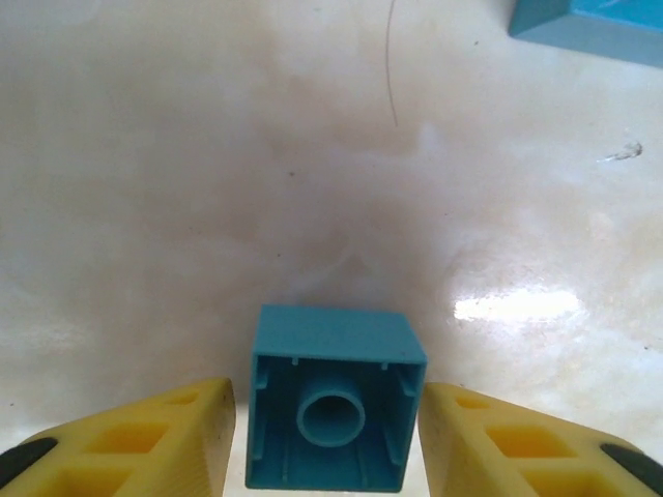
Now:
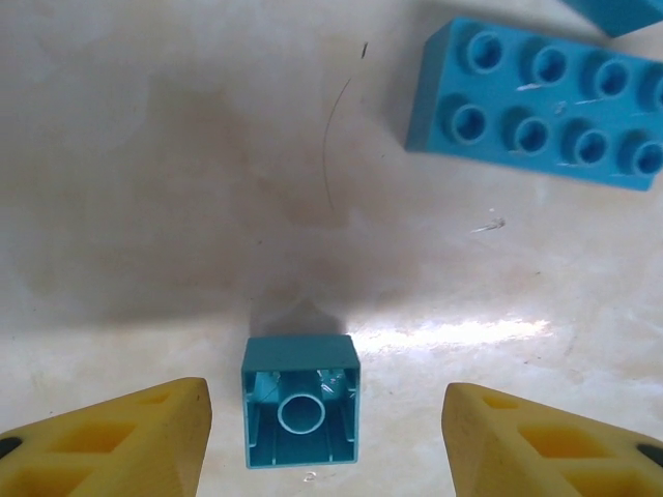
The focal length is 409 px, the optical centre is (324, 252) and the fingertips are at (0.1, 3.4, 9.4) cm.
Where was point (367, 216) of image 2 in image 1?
[445, 138]
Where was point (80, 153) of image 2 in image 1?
[23, 32]
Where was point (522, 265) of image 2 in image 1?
[660, 213]
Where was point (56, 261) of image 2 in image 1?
[1, 198]
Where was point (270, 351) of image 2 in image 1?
[293, 329]
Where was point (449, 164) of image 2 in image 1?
[572, 58]
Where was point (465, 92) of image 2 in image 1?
out of view
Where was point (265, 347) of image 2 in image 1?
[286, 322]
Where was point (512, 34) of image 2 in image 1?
out of view
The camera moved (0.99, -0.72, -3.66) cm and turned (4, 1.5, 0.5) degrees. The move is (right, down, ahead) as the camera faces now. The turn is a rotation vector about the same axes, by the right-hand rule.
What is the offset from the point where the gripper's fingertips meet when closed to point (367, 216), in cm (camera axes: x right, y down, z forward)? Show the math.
Match in image 1: (445, 138)
Lens distortion: small
Without the rotation = (445, 138) rotated by (-4, -1.5, -0.5) degrees = (431, 168)
Parallax in x = 431 - 367 = 64 px
Pixels from centre = 431 - 324 = 107 px
Depth = (focal length × move right - pixels from centre × move ahead) / parallax = (409 × 0.99 - 107 × (-3.66)) / 64 = (404.91 - (-391.62)) / 64 = 796.53 / 64 = 12.4 cm
Right of the camera = (x - centre x) × depth / focal length = (367 - 324) × 12.4 / 409 = 1.3 cm
Down from the camera = (y - centre y) × depth / focal length = (216 - 252) × 12.4 / 409 = -1.1 cm
From the fingertips = (right, down, depth) - fingertips = (1.3, -1.1, 12.4) - (0.1, 3.4, 9.4) = (1.2, -4.5, 3.0) cm
Between the fingers? no
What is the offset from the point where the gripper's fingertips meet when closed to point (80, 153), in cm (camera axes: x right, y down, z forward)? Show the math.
Match in image 1: (23, 32)
Lens distortion: small
Without the rotation = (23, 32) rotated by (-4, -1.5, -0.5) degrees = (15, 66)
Parallax in y = 66 - 153 = -87 px
Pixels from centre = 66 - 252 = -186 px
Depth = (focal length × move down - pixels from centre × move ahead) / parallax = (409 × (-0.72) - (-186) × (-3.66)) / (-87) = (-294.48 - 680.76) / (-87) = -975.24 / (-87) = 11.2 cm
Right of the camera = (x - centre x) × depth / focal length = (80 - 324) × 11.2 / 409 = -6.7 cm
Down from the camera = (y - centre y) × depth / focal length = (153 - 252) × 11.2 / 409 = -2.7 cm
From the fingertips = (right, down, depth) - fingertips = (-6.7, -2.7, 11.2) - (0.1, 3.4, 9.4) = (-6.8, -6.1, 1.8) cm
Between the fingers? no
